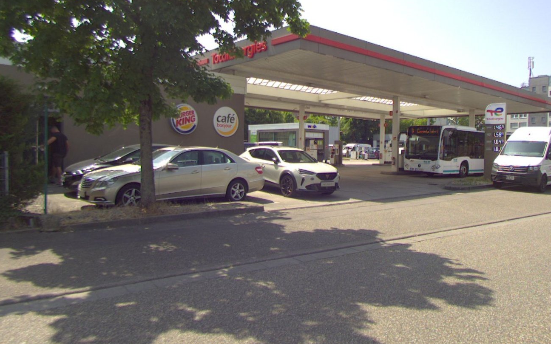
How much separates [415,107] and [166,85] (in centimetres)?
3235

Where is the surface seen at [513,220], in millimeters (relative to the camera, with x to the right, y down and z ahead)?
(5730, 1128, 9890)

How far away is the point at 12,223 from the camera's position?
7422 mm

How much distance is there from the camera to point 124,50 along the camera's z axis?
7.96m

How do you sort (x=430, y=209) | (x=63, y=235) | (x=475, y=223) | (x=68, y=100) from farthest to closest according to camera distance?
(x=430, y=209) → (x=475, y=223) → (x=68, y=100) → (x=63, y=235)

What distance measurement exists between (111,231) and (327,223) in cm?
408

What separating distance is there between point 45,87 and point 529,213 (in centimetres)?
1153

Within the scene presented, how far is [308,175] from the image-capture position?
41.5ft

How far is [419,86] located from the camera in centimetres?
2375

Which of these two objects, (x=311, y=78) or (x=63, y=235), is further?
(x=311, y=78)

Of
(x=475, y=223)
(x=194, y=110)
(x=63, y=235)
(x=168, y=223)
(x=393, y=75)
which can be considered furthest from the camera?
(x=393, y=75)

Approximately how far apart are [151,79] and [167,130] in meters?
7.71

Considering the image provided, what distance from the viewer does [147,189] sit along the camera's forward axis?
884 centimetres

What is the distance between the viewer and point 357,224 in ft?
28.6

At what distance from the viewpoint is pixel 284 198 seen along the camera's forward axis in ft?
41.1

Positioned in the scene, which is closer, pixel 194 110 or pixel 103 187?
pixel 103 187

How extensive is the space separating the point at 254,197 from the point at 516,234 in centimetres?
696

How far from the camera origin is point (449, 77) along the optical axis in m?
21.0

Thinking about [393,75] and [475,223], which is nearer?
[475,223]

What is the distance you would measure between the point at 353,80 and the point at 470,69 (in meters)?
6.59

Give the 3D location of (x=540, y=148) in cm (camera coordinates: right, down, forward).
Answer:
(1126, -94, 1729)

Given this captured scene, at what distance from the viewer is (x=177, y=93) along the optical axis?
9690 mm

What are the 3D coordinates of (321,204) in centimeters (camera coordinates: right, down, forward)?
(125, 86, 1138)
